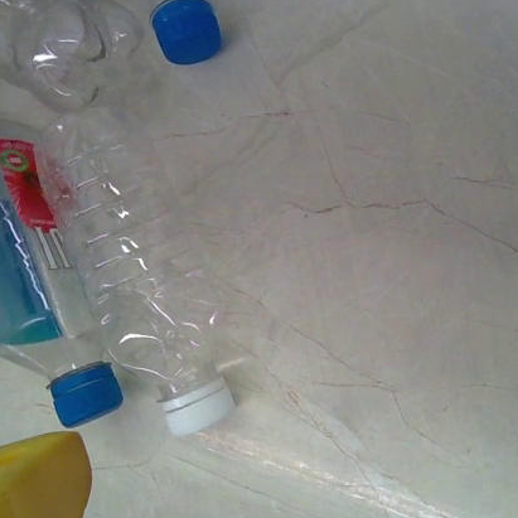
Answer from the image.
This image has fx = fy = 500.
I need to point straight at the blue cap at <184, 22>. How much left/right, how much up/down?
Left 6.3 centimetres, then up 7.5 centimetres
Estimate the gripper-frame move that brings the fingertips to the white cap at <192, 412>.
Left 5.7 centimetres, then down 8.3 centimetres, then forward 10.2 centimetres
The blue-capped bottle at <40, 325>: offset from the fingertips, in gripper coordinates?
Left 13.1 centimetres, then down 5.3 centimetres, then forward 12.8 centimetres
